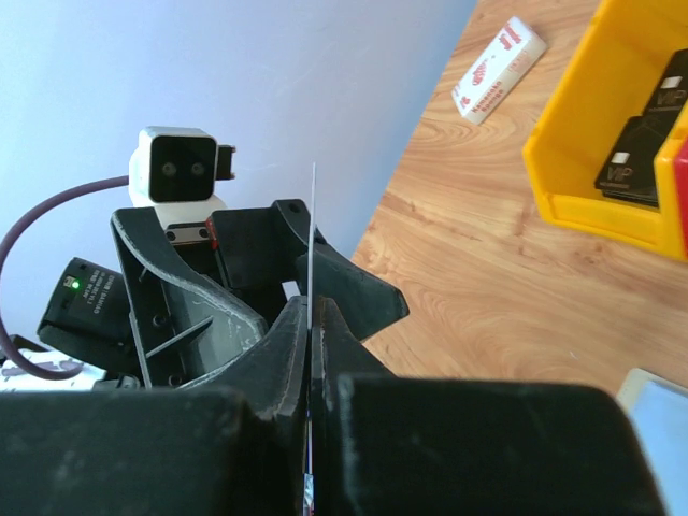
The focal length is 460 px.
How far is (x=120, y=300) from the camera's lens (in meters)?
0.287

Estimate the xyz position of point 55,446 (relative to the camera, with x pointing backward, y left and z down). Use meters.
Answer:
(-0.030, 0.020, 0.013)

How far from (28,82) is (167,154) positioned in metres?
0.516

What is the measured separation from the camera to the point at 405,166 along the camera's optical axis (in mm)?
715

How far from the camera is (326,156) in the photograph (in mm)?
761

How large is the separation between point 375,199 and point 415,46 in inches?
10.02

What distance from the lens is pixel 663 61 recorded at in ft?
1.215

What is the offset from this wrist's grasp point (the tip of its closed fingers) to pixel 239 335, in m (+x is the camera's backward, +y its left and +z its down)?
(-0.022, 0.022, 0.012)

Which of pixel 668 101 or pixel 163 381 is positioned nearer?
pixel 163 381

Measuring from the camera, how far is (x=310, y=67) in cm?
71.4

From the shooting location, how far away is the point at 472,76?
57.9 cm

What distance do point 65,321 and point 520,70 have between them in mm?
518

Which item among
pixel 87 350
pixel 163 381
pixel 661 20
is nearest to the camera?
pixel 163 381

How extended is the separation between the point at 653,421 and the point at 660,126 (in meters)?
0.208

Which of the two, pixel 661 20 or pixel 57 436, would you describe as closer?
pixel 57 436

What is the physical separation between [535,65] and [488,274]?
0.824 feet

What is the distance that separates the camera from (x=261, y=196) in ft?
2.452

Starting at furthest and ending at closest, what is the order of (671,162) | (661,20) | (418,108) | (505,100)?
(418,108) > (505,100) > (661,20) > (671,162)

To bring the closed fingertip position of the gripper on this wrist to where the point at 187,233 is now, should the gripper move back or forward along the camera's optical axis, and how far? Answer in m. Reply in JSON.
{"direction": "forward", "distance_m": 0.112}

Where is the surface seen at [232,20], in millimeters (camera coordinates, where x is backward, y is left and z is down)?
(-663, 164, -349)

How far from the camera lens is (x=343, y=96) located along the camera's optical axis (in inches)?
29.17

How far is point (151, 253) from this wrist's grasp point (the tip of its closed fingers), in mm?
100

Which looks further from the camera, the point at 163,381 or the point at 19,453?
the point at 163,381

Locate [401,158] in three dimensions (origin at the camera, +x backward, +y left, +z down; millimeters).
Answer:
(-742, -90, -158)

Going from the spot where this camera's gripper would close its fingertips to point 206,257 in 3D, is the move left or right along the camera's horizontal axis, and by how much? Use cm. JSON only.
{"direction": "left", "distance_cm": 6.4}

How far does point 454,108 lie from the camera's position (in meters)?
0.656

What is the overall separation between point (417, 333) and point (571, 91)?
0.286 m
